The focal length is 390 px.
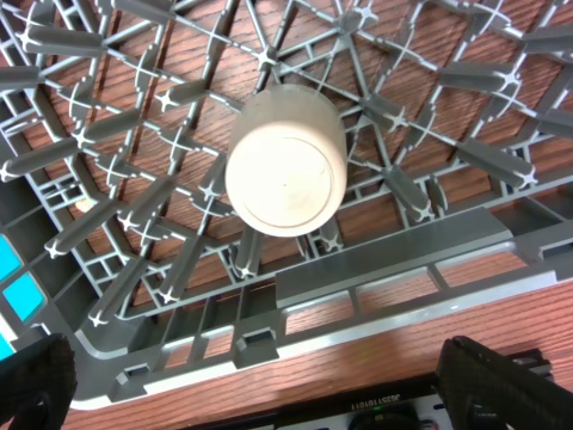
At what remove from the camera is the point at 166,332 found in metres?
0.296

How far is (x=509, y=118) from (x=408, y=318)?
16.2 centimetres

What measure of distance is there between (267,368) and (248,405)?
5.3 centimetres

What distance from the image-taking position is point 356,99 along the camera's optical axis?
0.264 m

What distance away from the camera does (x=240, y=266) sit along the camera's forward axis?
0.222 metres

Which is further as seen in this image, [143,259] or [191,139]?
[143,259]

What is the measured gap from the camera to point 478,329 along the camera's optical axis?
13.86 inches

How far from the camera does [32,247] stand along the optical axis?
0.275m

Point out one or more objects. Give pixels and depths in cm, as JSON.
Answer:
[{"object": "small white cup", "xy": [284, 173], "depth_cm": 17.6}, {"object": "grey dishwasher rack", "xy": [417, 258], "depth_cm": 26.4}]

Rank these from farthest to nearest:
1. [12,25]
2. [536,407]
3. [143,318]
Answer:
[143,318], [12,25], [536,407]

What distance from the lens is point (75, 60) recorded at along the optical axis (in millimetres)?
255

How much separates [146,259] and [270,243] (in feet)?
0.343

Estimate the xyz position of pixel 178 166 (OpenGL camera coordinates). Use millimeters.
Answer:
(-82, 37, -288)

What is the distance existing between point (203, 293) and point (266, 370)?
0.111m

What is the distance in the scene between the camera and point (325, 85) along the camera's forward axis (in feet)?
0.806

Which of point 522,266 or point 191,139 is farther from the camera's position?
point 191,139

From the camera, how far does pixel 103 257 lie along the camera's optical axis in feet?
1.007

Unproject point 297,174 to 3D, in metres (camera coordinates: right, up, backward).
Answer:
(0.005, 0.018, -0.176)
